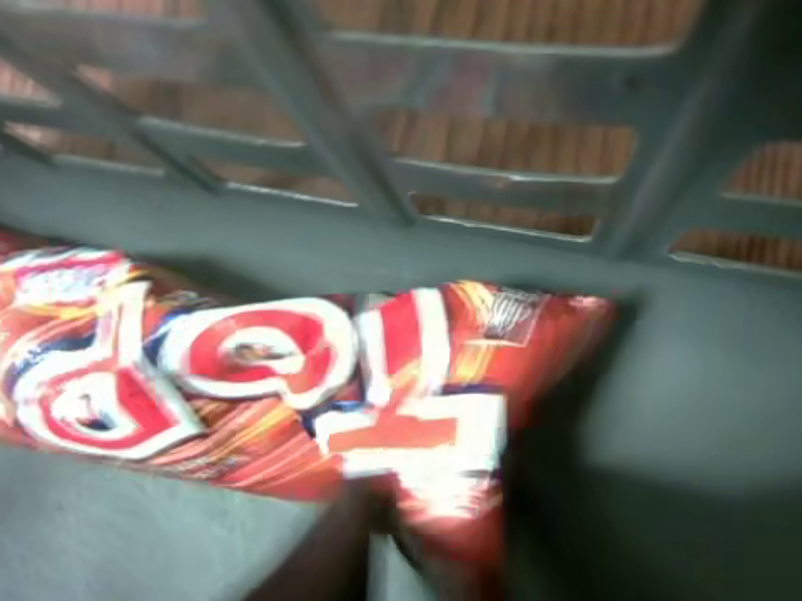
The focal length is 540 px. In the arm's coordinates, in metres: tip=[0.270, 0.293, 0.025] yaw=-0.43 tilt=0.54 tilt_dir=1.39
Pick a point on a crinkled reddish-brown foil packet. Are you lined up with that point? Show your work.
Crinkled reddish-brown foil packet: at (60, 353)
Going straight down, the gripper lands at: (420, 493)
Error right in the picture ≈ -0.056 m
Error up in the picture ≈ 0.025 m
Picture right, in the arm's axes = (cos(yaw), sin(yaw)) = (cos(-0.43), sin(-0.43)) = (0.909, -0.417)
Picture up, in the arm's axes = (-sin(yaw), cos(yaw)) = (0.417, 0.909)
Move = error right × picture right + error up × picture up = -0.056 × (0.909, -0.417) + 0.025 × (0.417, 0.909) = (-0.040, 0.046) m
Target = tip + move = (0.270, 0.293) + (-0.040, 0.046) = (0.230, 0.339) m
Length of the move = √((-0.040)² + 0.046²) = 0.061 m
Lined up (within 0.02 m)? 0.061 ≥ 0.02, so no
